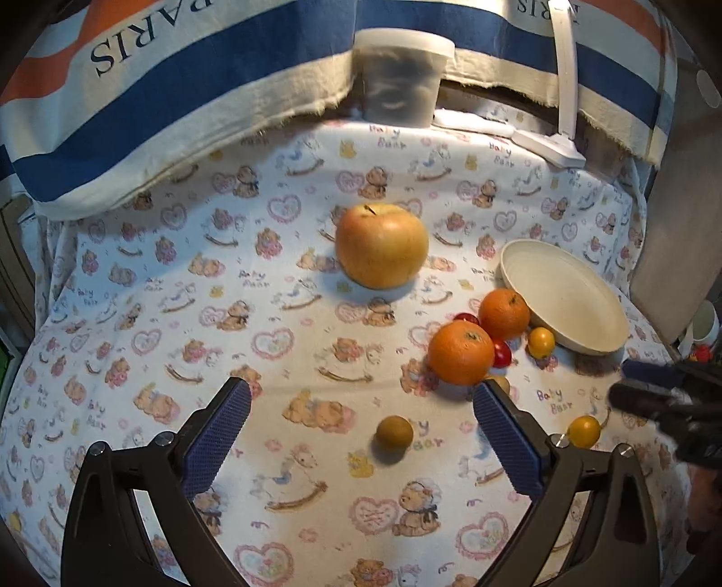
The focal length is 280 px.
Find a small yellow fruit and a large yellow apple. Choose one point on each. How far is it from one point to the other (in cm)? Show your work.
Small yellow fruit: pixel (540, 345), depth ≈ 20.6 cm
Large yellow apple: pixel (382, 243), depth ≈ 22.4 cm
Gap across the image ≈ 16.6 cm
Depth gap = 22.4 − 20.6 = 1.8 cm
Distance = √(gap across the image² + depth gap²) = √(16.6² + 1.8²) = 16.7 cm
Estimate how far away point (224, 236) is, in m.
0.277
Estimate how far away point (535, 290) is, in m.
0.280
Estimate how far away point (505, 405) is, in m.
0.084
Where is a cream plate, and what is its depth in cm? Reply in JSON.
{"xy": [567, 298], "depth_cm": 27.6}
